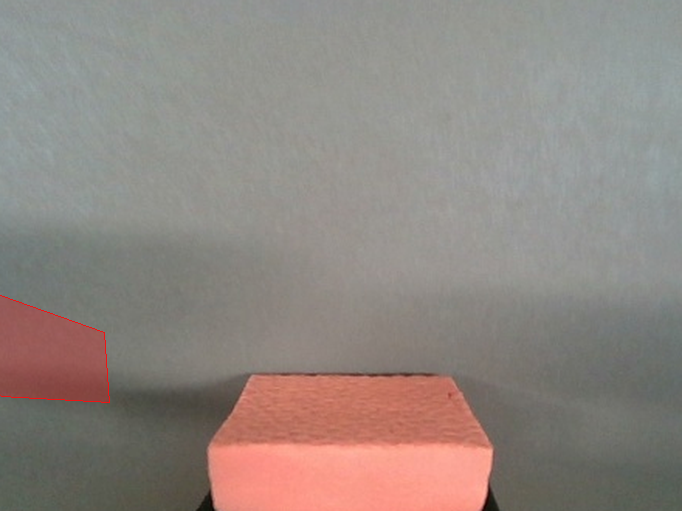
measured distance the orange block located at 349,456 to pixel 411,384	4.6 cm
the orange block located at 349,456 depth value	12.5 cm
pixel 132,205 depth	17.3 cm
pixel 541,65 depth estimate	17.3 cm
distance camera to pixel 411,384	16.7 cm
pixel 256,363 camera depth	17.6 cm
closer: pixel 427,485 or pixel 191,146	Pixel 427,485
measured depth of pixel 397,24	17.2 cm
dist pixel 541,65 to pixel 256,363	12.0 cm
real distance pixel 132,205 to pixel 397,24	9.0 cm
